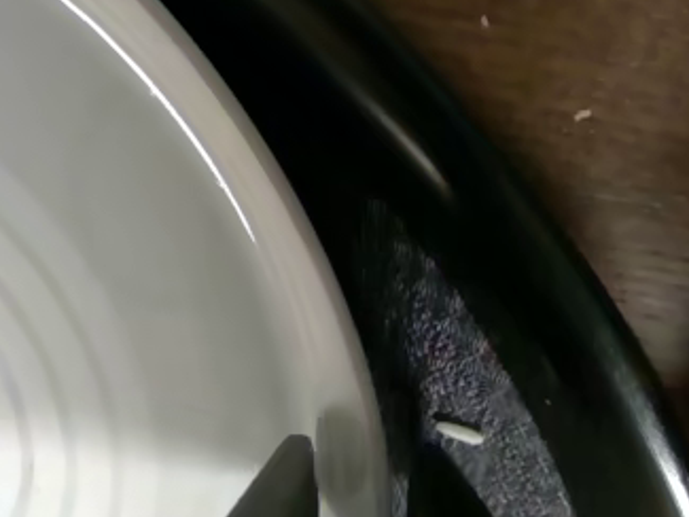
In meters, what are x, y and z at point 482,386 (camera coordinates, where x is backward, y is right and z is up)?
(-0.096, 0.019, -0.018)

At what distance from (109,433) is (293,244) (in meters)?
0.044

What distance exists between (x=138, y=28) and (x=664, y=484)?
9.0 cm

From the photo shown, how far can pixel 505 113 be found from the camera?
0.294 feet

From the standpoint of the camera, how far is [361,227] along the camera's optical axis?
0.092m

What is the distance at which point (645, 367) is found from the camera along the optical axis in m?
0.089

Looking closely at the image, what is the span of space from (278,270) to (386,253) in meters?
0.015

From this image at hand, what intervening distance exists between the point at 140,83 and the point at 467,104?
1.69 inches

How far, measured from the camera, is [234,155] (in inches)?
3.55

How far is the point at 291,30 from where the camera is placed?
82 mm

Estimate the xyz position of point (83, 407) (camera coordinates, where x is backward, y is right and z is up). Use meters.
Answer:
(-0.107, -0.040, -0.023)

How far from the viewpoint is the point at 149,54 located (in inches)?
3.45

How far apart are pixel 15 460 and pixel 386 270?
0.223 ft

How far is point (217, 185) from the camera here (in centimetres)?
9.2

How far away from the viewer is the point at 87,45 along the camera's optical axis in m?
0.088

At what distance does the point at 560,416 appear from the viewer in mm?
94

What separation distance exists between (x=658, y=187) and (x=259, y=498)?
6.4cm

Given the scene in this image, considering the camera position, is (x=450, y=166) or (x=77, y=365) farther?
(x=77, y=365)

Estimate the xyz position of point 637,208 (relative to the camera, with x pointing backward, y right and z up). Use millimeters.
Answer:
(-93, 40, 7)
